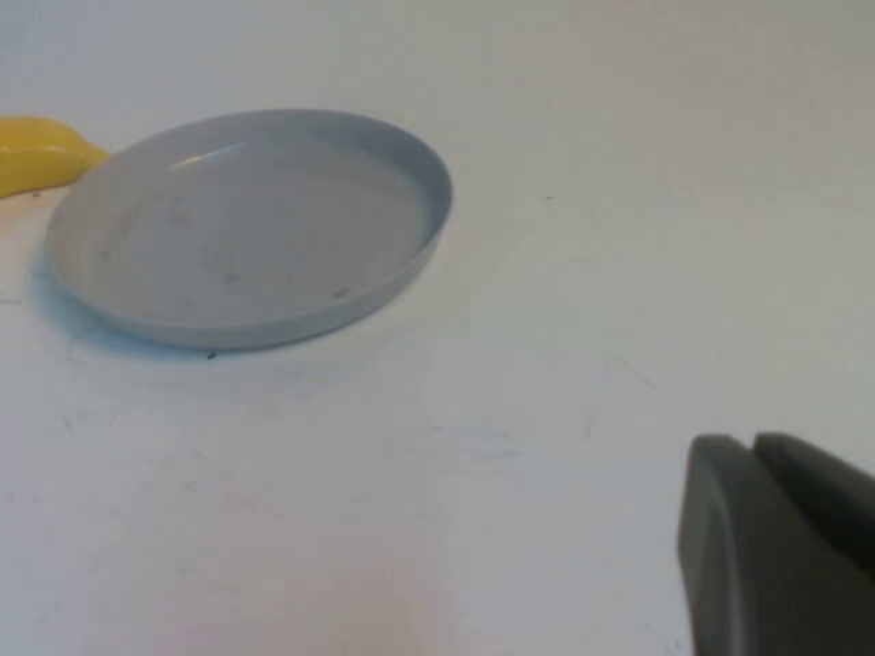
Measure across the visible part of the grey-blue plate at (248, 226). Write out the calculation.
True size: about 19.3 cm
Opposite edges: (45, 267), (452, 195)
Apparent size = sqrt((452 - 45)^2 + (267 - 195)^2) = 413 px
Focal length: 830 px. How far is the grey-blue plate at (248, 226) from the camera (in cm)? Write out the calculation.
Distance = focal length * true size / apparent size = 830 * 19.3 / 413 = 38.8 cm
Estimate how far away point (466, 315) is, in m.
0.370
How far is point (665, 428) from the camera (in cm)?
31.6
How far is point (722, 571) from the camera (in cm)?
8.2
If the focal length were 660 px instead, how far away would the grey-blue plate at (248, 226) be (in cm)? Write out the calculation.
Distance = focal length * true size / apparent size = 660 * 19.3 / 413 = 30.8 cm
